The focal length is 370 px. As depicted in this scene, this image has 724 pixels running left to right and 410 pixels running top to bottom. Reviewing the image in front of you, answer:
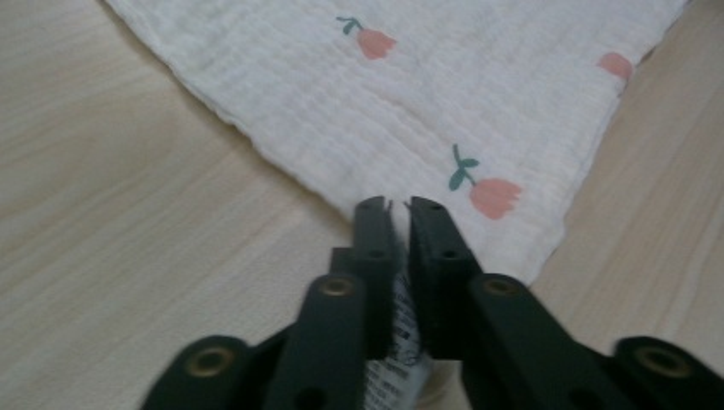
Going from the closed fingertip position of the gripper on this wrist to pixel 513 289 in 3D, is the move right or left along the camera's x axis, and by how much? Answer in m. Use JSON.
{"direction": "right", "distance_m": 0.017}

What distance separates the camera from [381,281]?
7.4 cm

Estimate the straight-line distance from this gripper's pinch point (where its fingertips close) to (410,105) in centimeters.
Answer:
4.3

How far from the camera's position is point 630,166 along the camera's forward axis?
5.64 inches

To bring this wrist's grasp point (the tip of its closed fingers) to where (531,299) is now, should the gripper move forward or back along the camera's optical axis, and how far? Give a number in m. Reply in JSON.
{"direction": "back", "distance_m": 0.049}

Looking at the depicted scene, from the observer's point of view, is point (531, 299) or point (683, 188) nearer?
point (531, 299)

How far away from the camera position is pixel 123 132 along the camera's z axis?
0.396ft

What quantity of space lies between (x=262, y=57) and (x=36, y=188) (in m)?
0.085

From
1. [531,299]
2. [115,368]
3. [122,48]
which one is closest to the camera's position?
[531,299]

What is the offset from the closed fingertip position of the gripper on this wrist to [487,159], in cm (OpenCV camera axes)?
(2.9, -2.1, 0.4)

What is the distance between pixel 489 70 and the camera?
5.78 inches

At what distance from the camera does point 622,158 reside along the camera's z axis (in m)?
0.144

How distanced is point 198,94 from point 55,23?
0.063 meters

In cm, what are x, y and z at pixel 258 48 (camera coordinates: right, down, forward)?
(-3.9, -6.0, 14.3)

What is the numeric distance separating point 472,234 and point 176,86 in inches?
4.45

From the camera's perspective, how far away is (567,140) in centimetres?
12.8

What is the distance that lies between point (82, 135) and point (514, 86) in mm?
154

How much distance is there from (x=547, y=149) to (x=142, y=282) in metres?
0.131

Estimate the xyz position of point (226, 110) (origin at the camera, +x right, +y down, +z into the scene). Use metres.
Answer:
(-0.047, -0.033, 0.129)

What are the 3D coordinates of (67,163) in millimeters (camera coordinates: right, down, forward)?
(-91, -13, 113)

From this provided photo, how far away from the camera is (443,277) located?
2.87 inches

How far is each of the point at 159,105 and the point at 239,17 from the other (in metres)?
0.052

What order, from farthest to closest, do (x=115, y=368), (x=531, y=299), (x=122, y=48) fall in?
(x=122, y=48) > (x=115, y=368) > (x=531, y=299)

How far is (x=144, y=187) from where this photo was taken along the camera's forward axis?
11.3cm

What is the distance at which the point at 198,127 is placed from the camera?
125 millimetres

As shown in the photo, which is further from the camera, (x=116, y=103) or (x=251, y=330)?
(x=116, y=103)

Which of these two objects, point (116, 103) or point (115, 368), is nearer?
point (115, 368)
